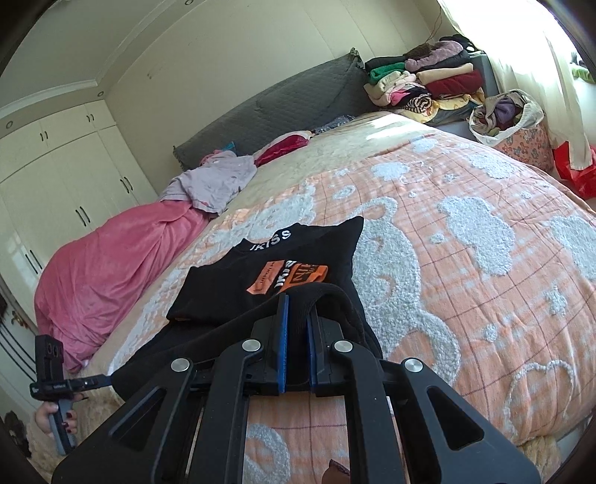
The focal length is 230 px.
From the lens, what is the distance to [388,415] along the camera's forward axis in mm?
42

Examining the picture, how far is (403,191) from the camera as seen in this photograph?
15.70 inches

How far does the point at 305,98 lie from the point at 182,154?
1439mm

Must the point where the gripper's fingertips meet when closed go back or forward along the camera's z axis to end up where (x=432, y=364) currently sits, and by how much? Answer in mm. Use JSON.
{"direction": "forward", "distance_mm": 22}

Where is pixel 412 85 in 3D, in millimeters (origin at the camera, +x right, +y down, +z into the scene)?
(812, -1106, 1158)

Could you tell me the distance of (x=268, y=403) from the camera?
197 millimetres

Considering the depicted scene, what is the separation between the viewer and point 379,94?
1403 millimetres

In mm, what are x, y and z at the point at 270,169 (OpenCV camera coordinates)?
(-156, -445, 1317)

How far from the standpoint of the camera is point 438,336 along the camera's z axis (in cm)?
16.7

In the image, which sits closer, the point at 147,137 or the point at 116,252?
the point at 116,252

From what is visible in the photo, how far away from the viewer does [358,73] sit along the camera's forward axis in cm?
155.8

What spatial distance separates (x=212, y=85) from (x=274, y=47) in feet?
2.54

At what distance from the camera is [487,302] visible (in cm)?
15.9

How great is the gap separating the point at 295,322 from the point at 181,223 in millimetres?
914

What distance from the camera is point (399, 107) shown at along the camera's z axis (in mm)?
1294

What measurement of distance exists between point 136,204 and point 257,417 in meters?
3.01

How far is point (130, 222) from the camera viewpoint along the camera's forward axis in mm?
708

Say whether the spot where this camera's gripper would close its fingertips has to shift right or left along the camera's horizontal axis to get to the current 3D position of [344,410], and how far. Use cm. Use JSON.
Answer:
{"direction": "right", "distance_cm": 4.1}

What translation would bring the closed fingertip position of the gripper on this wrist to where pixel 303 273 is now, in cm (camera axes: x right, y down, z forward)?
(0.7, 0.3, 17.7)

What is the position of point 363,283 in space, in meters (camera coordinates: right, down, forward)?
(0.083, 0.049, 0.271)

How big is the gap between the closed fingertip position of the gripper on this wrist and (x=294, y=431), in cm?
14.3

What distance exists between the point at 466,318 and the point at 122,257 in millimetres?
897

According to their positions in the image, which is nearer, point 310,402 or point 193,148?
point 310,402

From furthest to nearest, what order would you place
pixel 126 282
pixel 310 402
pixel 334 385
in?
pixel 126 282, pixel 310 402, pixel 334 385

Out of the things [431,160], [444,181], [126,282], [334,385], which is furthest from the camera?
[126,282]

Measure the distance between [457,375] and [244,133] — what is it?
2.30m
